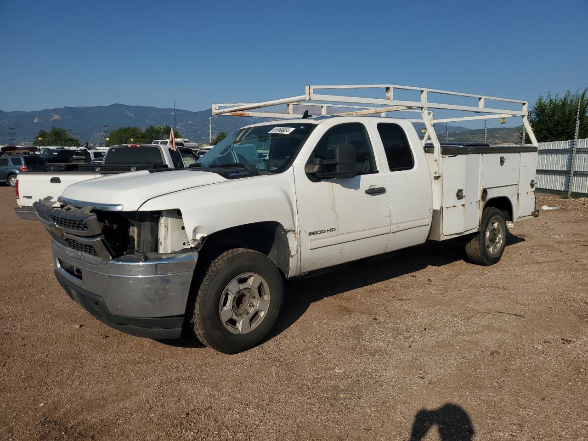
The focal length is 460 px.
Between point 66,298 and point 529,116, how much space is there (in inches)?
284

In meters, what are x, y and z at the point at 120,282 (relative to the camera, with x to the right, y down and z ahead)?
(-1.29, 0.46, 3.38)

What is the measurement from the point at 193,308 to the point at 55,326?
6.08ft

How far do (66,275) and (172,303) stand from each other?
1.20 m

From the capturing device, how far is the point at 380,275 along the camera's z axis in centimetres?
627

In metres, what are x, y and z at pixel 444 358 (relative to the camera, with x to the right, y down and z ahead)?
(1.27, 1.16, 3.85)

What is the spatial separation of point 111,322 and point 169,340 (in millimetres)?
784

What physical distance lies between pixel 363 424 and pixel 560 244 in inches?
263

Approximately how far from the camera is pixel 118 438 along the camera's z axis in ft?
9.30

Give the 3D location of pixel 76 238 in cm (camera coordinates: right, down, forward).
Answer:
(-174, 15, 364)

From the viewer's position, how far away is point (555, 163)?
49.8ft

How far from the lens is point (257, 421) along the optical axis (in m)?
3.02

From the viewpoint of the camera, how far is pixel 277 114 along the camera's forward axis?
23.0 ft

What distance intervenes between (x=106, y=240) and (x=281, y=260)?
60.6 inches

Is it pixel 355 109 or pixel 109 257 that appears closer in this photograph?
pixel 109 257

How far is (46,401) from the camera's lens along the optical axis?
3.24m

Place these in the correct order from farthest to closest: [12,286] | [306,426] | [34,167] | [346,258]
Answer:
[34,167] > [12,286] > [346,258] > [306,426]

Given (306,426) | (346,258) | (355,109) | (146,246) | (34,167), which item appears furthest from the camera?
(34,167)

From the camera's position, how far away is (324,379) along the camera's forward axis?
3.53 meters

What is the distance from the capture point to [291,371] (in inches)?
144

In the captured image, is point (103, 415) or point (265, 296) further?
point (265, 296)

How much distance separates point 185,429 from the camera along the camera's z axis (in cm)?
293
